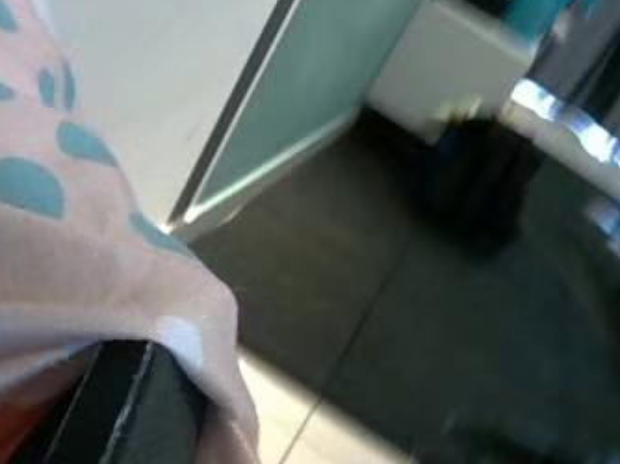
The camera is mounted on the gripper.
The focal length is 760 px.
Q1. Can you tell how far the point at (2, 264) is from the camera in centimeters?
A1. Judging by eye, the point at (2, 264) is 9.2 cm from the camera.

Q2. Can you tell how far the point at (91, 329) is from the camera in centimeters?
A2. Judging by eye, the point at (91, 329) is 9.0 cm from the camera.

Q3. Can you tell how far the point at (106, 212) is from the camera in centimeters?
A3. Judging by eye, the point at (106, 212) is 12.0 cm from the camera.

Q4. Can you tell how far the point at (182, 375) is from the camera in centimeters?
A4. Judging by eye, the point at (182, 375) is 9.6 cm from the camera.

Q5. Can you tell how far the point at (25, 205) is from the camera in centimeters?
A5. Judging by eye, the point at (25, 205) is 10.6 cm from the camera.

